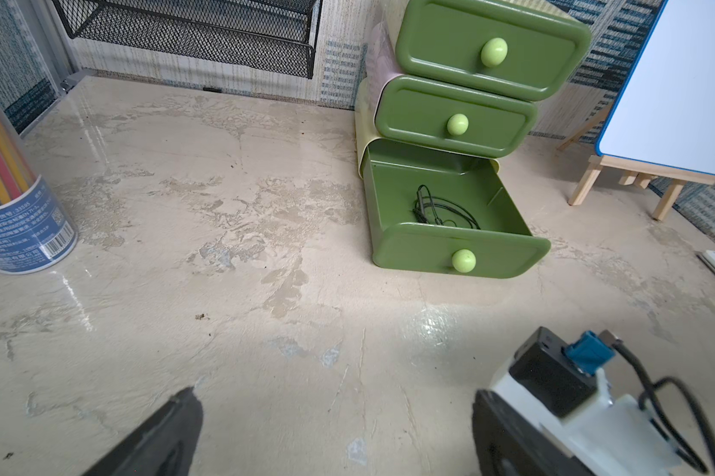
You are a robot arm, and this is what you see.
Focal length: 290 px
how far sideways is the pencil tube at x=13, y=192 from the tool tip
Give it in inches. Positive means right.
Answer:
-9.7
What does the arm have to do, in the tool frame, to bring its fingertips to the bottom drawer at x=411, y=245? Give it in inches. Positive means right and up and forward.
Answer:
+3.0, -2.1, +8.2
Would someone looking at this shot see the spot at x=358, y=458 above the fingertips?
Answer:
no
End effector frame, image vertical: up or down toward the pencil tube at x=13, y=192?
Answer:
up
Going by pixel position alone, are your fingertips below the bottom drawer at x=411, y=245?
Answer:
yes
